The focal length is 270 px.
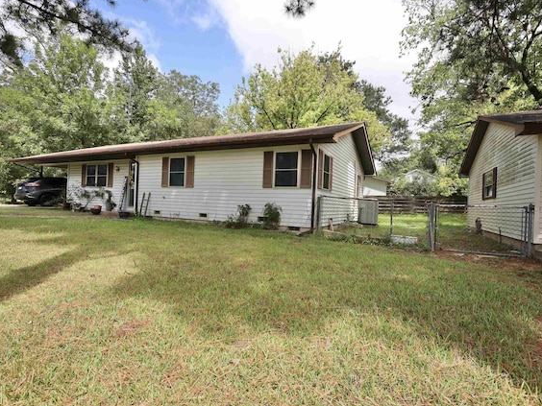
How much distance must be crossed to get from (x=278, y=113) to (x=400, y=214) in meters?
12.5

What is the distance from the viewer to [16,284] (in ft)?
10.6

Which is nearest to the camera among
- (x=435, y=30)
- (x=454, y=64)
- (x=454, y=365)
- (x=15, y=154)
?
(x=454, y=365)

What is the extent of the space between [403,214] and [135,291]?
71.8ft

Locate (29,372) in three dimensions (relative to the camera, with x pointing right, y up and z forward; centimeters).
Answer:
(-158, -111, 174)

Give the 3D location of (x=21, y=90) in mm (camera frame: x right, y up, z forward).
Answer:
(-19517, 8807, 20856)

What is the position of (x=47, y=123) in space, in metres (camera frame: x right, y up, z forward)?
(-15.71, 5.61, 18.73)

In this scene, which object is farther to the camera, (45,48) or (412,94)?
(45,48)

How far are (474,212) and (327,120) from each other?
10459 millimetres

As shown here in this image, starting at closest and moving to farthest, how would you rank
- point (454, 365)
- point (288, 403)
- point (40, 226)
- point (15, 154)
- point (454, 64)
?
point (288, 403) → point (454, 365) → point (40, 226) → point (454, 64) → point (15, 154)

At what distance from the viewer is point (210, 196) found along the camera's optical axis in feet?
33.2

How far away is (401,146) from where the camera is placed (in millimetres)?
33810

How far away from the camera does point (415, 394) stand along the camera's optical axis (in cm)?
162

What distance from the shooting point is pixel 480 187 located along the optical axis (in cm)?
1066

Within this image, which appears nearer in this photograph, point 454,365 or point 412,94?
point 454,365

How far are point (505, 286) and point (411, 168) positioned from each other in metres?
37.1

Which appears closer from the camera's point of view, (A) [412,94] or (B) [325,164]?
(B) [325,164]

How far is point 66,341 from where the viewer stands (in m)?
2.08

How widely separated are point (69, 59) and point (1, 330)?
27.3 metres

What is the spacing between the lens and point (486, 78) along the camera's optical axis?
12334 mm

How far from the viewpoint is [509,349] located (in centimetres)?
207

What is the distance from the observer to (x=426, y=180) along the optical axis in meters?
26.6

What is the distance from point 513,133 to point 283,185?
6473 mm
